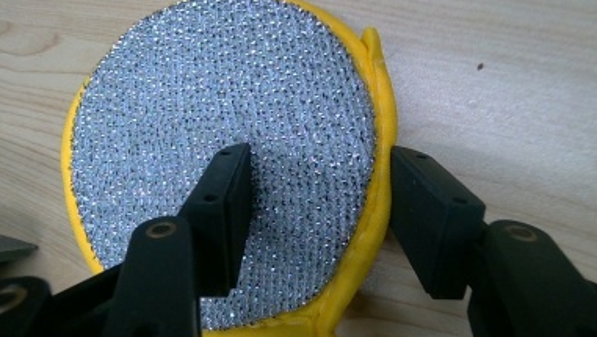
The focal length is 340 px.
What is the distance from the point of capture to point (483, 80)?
0.377ft

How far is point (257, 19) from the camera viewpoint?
10.5 centimetres

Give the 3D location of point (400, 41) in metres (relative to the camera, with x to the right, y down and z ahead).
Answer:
(0.037, -0.046, 0.123)

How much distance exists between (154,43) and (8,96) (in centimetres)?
10.9

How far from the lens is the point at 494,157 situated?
0.112m

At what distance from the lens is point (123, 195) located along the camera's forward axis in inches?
4.26

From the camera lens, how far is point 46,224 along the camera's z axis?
15.1 centimetres

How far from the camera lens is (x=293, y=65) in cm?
10.1

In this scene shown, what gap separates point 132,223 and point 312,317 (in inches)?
2.37

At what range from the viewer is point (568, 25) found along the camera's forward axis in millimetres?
111

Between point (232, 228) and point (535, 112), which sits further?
point (535, 112)

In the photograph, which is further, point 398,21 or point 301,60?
point 398,21

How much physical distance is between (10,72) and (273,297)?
0.174m

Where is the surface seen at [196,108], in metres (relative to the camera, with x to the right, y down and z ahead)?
(-0.032, -0.019, 0.105)

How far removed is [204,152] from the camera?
10.2 centimetres

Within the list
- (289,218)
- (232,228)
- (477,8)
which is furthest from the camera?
(477,8)

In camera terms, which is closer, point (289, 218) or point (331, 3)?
point (289, 218)

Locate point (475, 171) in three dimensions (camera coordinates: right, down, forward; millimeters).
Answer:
(58, 1, 113)

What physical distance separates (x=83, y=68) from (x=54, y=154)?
0.042 metres

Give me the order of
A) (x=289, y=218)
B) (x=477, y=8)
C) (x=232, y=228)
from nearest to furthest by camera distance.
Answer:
(x=232, y=228) < (x=289, y=218) < (x=477, y=8)

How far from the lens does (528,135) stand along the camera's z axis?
0.362ft

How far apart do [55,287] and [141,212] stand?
0.083m

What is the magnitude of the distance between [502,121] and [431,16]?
44 mm
